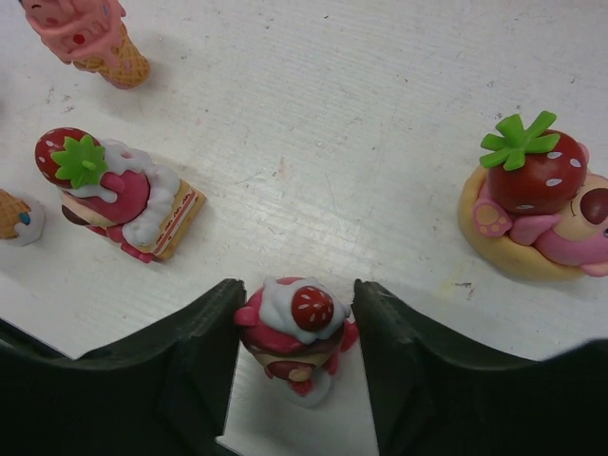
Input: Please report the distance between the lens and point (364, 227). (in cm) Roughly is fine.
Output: The camera is 17 cm from point (364, 227).
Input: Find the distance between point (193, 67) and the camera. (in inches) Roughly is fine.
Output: It's 8 in away.
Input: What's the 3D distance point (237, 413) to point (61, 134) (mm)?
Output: Approximately 130 mm.
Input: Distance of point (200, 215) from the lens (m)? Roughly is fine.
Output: Somewhere near 0.19 m.
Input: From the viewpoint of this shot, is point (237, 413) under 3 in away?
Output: no
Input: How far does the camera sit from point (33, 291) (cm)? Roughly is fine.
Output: Depth: 19 cm.
